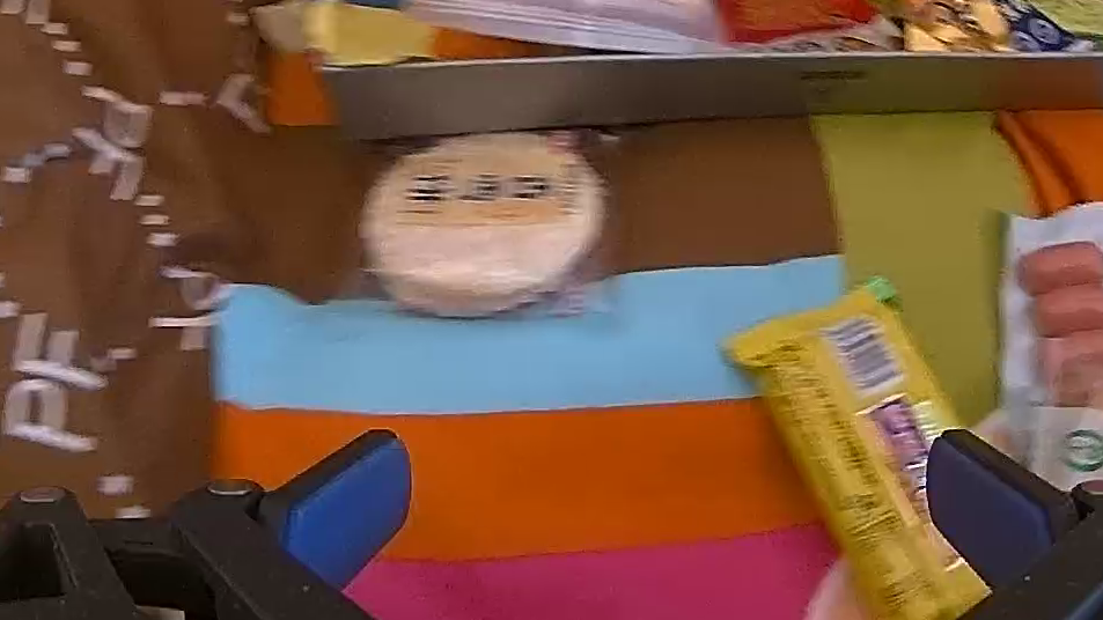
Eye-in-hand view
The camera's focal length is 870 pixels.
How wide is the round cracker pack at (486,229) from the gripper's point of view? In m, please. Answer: 0.077 metres
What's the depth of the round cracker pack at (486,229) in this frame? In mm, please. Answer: 254 millimetres
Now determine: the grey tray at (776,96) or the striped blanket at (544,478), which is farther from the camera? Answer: the grey tray
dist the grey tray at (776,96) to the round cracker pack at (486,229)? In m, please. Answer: 0.107 metres
